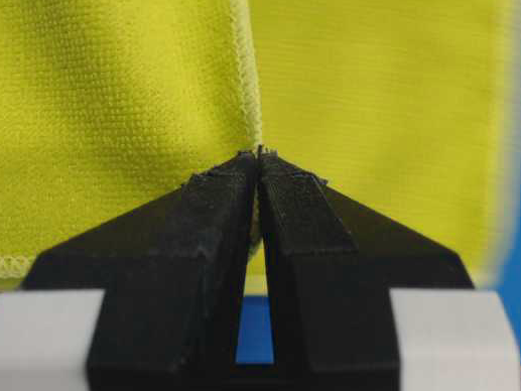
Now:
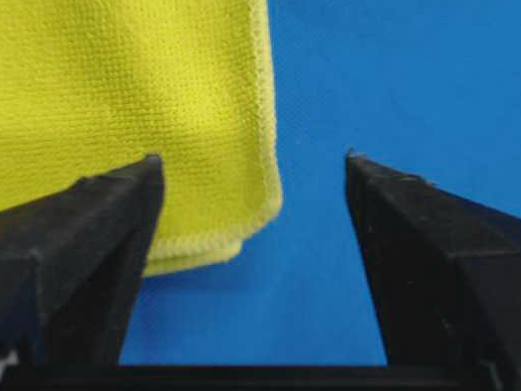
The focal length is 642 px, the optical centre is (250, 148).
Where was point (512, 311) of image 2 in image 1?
on the gripper
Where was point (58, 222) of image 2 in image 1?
on the gripper
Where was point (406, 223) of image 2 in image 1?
on the gripper
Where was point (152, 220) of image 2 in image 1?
on the gripper
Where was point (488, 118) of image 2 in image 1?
out of view
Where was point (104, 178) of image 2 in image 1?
on the gripper
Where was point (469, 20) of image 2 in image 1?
out of view
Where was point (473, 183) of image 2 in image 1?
out of view
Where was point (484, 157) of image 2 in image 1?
out of view
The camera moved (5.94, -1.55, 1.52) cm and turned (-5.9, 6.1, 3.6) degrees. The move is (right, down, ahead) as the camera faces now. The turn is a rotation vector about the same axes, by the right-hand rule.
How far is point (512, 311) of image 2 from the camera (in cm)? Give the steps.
In image 1: it moves with the camera, so can't triangulate
Depth by eye ≈ 8.7 cm
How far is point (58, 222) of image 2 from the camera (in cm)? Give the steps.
In image 1: it moves with the camera, so can't triangulate
Depth by eye ≈ 10.8 cm
